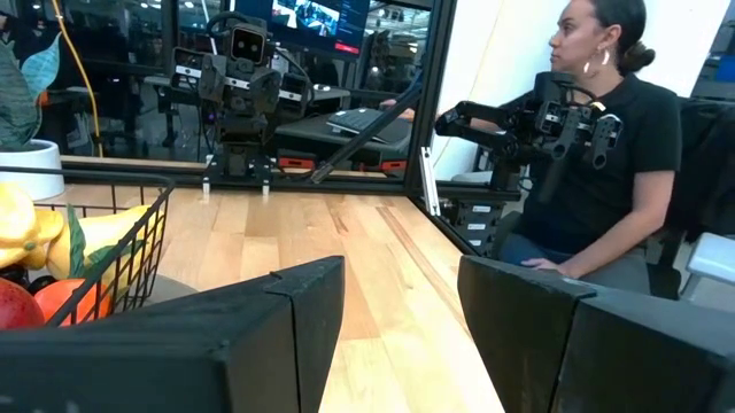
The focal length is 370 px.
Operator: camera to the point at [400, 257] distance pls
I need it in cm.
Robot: 59.8 cm
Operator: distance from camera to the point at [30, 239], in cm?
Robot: 28.8 cm
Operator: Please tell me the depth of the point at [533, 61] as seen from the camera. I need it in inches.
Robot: 78.8 in
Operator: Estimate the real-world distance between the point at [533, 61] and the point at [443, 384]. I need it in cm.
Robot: 207.3 cm
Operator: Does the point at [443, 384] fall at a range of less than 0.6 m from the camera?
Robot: yep
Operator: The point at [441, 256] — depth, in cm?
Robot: 62.8 cm
